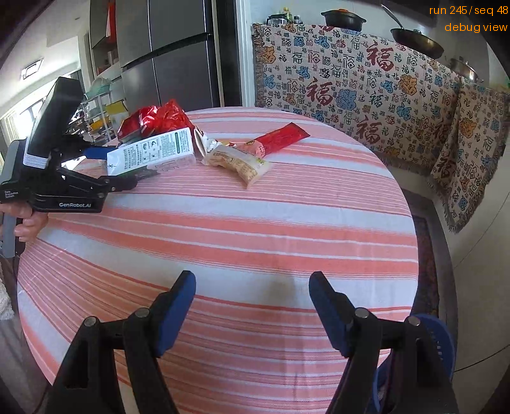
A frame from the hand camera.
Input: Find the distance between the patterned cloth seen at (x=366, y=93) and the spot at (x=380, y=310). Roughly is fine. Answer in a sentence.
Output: The segment joining the patterned cloth seen at (x=366, y=93) and the spot at (x=380, y=310) has a length of 0.82 meters.
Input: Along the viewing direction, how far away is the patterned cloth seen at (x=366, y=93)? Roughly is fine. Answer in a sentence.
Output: The patterned cloth seen at (x=366, y=93) is at a depth of 0.57 meters.
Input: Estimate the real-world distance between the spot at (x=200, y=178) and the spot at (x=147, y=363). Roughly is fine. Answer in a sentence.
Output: As the crow flies, the spot at (x=200, y=178) to the spot at (x=147, y=363) is 0.21 meters.
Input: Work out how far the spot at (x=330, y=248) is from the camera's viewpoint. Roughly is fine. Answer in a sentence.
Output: The camera sees the spot at (x=330, y=248) at a depth of 0.15 meters.
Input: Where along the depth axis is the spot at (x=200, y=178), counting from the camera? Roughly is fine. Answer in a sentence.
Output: The distance between the lens and the spot at (x=200, y=178) is 0.23 meters.
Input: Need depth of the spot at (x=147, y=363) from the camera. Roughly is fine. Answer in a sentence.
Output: From the lens, the spot at (x=147, y=363) is about 0.04 meters away.
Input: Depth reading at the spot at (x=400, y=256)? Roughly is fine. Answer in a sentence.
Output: From the lens, the spot at (x=400, y=256) is about 0.14 meters away.
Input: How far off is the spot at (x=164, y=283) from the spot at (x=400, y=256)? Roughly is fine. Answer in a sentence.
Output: The distance from the spot at (x=400, y=256) to the spot at (x=164, y=283) is 0.20 meters.
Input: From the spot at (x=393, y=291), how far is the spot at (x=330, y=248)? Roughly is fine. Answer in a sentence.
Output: The distance separating the spot at (x=393, y=291) and the spot at (x=330, y=248) is roughly 0.07 meters.
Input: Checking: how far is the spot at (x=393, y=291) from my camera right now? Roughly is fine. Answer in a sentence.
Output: The spot at (x=393, y=291) is at a depth of 0.12 meters.
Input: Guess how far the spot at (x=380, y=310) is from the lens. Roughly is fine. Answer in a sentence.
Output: From the lens, the spot at (x=380, y=310) is about 0.11 meters away.
